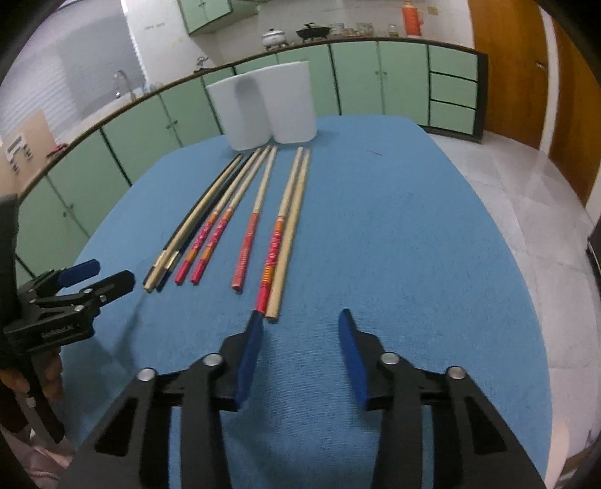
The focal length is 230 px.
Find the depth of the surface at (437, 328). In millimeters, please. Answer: 110mm
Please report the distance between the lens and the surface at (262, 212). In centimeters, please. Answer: 20.9cm
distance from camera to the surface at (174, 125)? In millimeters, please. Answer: 1270mm
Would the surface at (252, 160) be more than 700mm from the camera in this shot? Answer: Nope
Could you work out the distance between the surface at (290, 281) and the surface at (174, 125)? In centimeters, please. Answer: 171.1cm
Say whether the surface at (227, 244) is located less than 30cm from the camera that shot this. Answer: Yep
